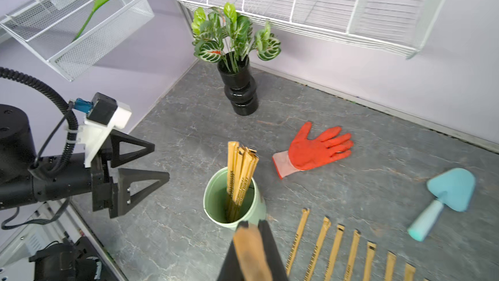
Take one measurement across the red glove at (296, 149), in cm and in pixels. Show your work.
Physical span ~ 19.4 cm
Edges: (272, 158), (336, 136)
Apparent span = sqrt((336 - 272)**2 + (158 - 136)**2) = 68 px
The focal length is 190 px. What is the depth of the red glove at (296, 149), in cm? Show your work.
Depth = focal length * physical span / apparent span = 190 * 19.4 / 68 = 54.2 cm
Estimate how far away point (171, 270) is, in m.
0.465
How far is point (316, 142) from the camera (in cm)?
55.6
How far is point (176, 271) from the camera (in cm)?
46.2
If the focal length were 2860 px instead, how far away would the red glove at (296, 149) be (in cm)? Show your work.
Depth = focal length * physical span / apparent span = 2860 * 19.4 / 68 = 815.9 cm
